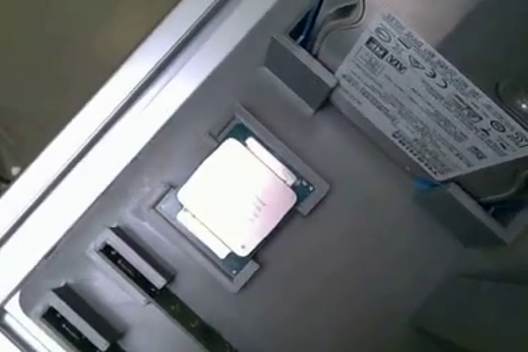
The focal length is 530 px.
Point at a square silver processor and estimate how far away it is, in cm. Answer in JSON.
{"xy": [234, 194], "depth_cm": 23.4}
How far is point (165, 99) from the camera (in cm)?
25.7
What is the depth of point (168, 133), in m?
0.252
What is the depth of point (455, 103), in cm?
16.3
